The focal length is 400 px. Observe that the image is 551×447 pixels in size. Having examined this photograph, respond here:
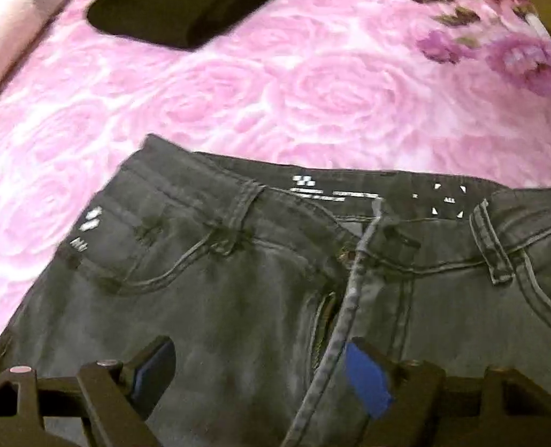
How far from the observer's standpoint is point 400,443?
0.204 ft

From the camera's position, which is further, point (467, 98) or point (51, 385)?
point (467, 98)

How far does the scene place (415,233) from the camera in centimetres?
23.2

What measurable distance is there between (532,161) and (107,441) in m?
0.310

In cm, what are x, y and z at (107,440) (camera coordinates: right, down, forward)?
(-3.2, 4.1, 6.2)

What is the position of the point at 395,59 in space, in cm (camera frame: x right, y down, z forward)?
(11.2, -15.6, 34.2)

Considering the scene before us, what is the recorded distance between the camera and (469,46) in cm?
33.1

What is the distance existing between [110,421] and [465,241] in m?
0.216

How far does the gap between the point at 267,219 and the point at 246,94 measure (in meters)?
0.154

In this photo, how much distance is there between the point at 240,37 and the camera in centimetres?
39.7

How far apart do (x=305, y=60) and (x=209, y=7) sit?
0.128 metres

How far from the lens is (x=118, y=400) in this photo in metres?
0.078

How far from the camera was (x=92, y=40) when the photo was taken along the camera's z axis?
1.511 ft

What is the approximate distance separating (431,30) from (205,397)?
15.21 inches

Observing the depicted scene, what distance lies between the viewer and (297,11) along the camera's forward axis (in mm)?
407

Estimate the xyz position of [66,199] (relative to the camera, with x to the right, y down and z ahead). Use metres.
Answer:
(-0.196, -0.025, 0.339)

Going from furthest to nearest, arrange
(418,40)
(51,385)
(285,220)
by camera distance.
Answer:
(418,40) > (285,220) > (51,385)

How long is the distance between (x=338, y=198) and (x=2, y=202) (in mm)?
349

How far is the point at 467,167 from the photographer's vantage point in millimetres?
262

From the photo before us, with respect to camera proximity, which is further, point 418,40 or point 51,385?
point 418,40

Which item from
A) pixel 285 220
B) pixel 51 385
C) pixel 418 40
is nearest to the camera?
pixel 51 385

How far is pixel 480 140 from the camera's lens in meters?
0.272

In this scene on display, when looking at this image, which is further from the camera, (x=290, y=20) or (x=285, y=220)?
(x=290, y=20)
